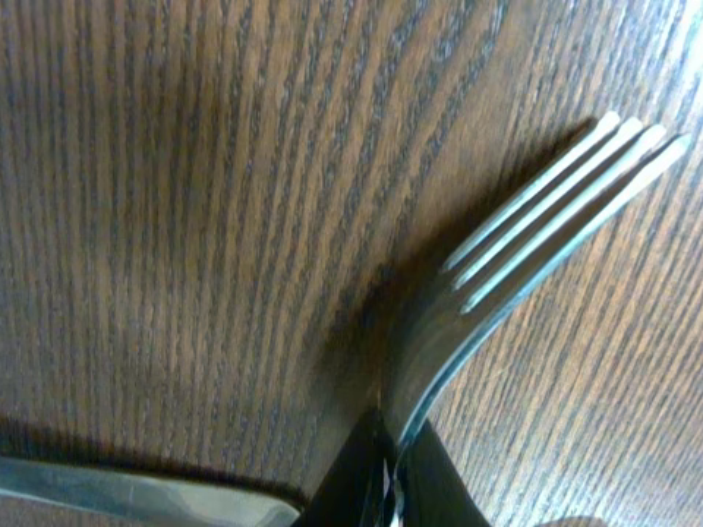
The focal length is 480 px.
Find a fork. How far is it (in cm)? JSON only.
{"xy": [592, 180], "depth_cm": 7.7}
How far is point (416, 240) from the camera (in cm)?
8.3
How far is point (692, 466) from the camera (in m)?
0.096
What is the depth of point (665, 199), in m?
0.078
